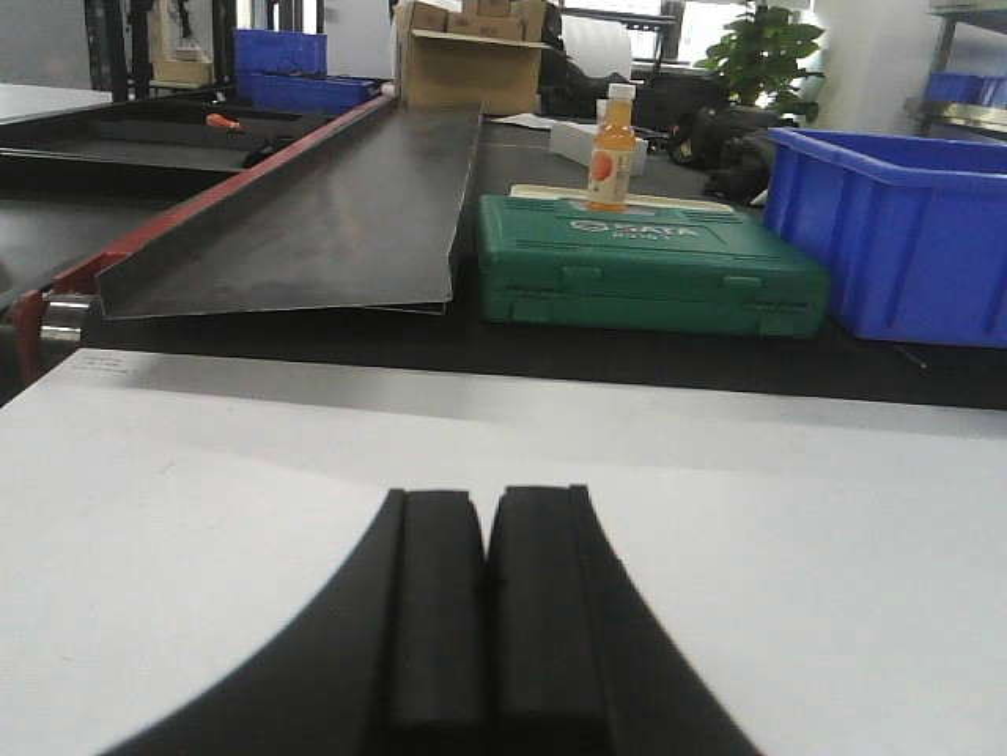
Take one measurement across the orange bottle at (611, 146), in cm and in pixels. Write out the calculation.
Actual size ≈ 6.0 cm
Opposite edges: (593, 144), (632, 150)
Apparent size = √((632 - 593)² + (150 - 144)²) = 39 px
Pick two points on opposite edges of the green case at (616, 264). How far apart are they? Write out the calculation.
Actual size ≈ 33.8 cm
Opposite edges: (479, 257), (827, 276)
Apparent size = √((827 - 479)² + (276 - 257)²) = 349 px
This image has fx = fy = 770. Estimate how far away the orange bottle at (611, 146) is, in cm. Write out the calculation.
Distance = focal length · actual size / apparent size = 770 · 6.0 / 39 = 118.5 cm
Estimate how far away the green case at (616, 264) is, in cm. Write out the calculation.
Distance = focal length · actual size / apparent size = 770 · 33.8 / 349 = 74.6 cm
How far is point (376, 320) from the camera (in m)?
0.755
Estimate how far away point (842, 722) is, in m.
0.382
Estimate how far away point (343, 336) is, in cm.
74.1
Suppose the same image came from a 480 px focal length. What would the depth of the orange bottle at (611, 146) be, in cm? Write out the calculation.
Distance = focal length · actual size / apparent size = 480 · 6.0 / 39 = 73.8 cm
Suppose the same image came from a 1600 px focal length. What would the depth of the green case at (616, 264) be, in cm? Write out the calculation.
Distance = focal length · actual size / apparent size = 1600 · 33.8 / 349 = 155.0 cm
